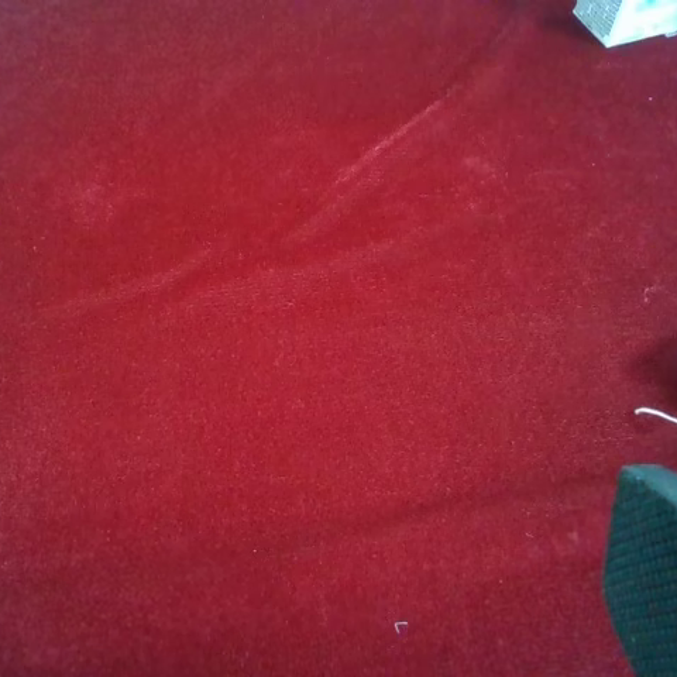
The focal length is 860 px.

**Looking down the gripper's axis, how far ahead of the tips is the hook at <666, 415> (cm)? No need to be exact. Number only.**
25

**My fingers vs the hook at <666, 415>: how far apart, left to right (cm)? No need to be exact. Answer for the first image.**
right by 19

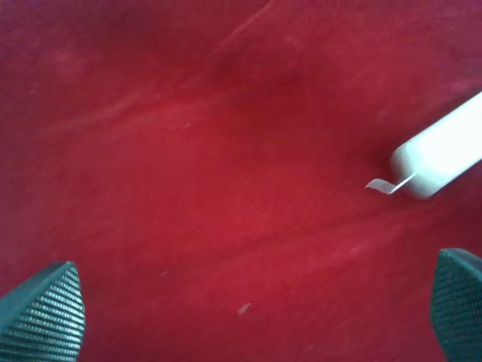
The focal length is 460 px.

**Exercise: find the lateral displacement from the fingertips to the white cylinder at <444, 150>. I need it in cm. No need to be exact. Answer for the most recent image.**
right by 17

